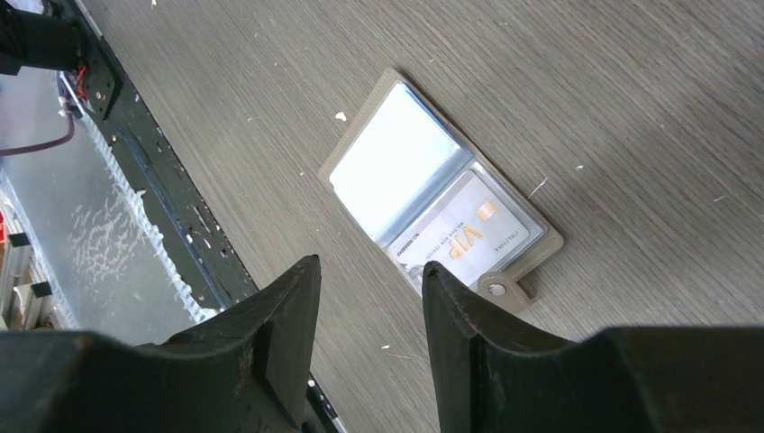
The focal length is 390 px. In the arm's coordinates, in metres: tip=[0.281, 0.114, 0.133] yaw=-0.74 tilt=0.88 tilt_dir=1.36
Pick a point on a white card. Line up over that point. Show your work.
White card: pixel (468, 232)
Where the gripper would land: (466, 226)
Offset right in the image ~ 0.001 m
Offset up in the image ~ -0.004 m
Image right, in the arm's axes = (cos(yaw), sin(yaw)) = (cos(-0.74), sin(-0.74)) = (0.738, -0.674)
Image up, in the arm's axes = (-sin(yaw), cos(yaw)) = (0.674, 0.738)
Move = offset right * image right + offset up * image up = 0.001 * (0.738, -0.674) + (-0.004) * (0.674, 0.738) = (-0.002, -0.004) m
Target = tip + move = (0.281, 0.114) + (-0.002, -0.004) = (0.279, 0.110) m
Length of the move = sqrt((-0.002)**2 + (-0.004)**2) = 0.004 m
Lined up before moving (within 0.02 m)? 0.004 < 0.02, so yes
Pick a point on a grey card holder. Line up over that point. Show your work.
Grey card holder: pixel (436, 207)
Where the gripper would land: (466, 226)
Offset right in the image ~ -0.021 m
Offset up in the image ~ 0.012 m
Image right, in the arm's axes = (cos(yaw), sin(yaw)) = (cos(-0.74), sin(-0.74)) = (0.738, -0.674)
Image up, in the arm's axes = (-sin(yaw), cos(yaw)) = (0.674, 0.738)
Move = offset right * image right + offset up * image up = -0.021 * (0.738, -0.674) + 0.012 * (0.674, 0.738) = (-0.007, 0.023) m
Target = tip + move = (0.281, 0.114) + (-0.007, 0.023) = (0.274, 0.137) m
Length of the move = sqrt((-0.007)**2 + 0.023**2) = 0.024 m
Lined up before moving (within 0.02 m)? 0.024 >= 0.02, so no
